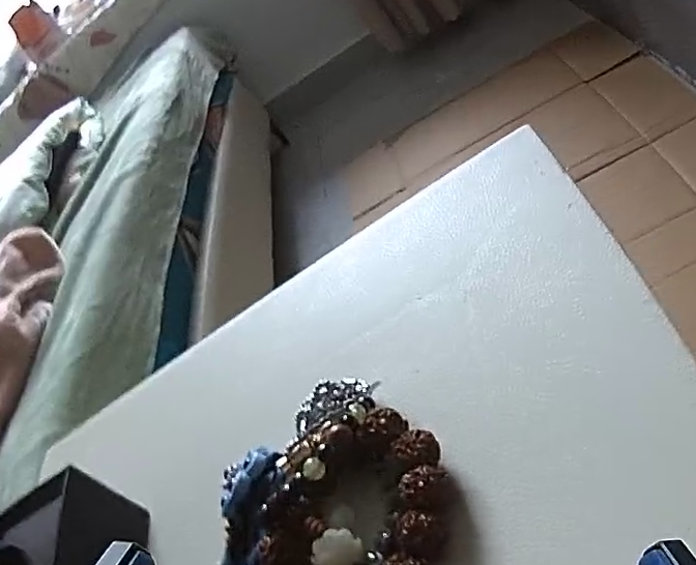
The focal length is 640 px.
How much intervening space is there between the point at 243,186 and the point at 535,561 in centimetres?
116.5

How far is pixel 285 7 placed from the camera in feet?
5.54

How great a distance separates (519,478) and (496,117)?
114.5 centimetres

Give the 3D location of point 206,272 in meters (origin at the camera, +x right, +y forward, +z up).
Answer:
(-0.211, 0.939, 0.018)

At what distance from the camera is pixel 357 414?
0.25 meters

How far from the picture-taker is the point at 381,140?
147.8cm

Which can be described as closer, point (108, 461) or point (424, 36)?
point (108, 461)

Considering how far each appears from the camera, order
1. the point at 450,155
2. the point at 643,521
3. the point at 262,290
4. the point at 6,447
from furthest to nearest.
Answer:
the point at 450,155 > the point at 262,290 > the point at 6,447 > the point at 643,521

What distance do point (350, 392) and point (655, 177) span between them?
0.79 m

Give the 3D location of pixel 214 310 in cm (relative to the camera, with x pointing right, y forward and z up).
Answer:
(-18.9, 89.4, -3.8)

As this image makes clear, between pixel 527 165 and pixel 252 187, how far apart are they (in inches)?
41.12

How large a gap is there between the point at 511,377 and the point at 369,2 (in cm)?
151.4

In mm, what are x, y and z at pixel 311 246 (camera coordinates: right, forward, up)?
(-78, 1355, 76)

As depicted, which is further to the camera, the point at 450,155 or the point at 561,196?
the point at 450,155

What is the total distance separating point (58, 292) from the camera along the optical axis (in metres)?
0.73

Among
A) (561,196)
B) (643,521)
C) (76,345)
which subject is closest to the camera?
(643,521)

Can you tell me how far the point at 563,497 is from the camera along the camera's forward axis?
0.20 meters

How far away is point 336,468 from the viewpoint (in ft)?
0.82

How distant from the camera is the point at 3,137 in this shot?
5.892ft

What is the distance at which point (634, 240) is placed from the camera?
32.83 inches

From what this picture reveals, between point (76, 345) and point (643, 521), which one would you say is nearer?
point (643, 521)

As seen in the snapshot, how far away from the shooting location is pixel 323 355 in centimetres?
33.1

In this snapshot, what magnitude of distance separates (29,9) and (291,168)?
99.4cm
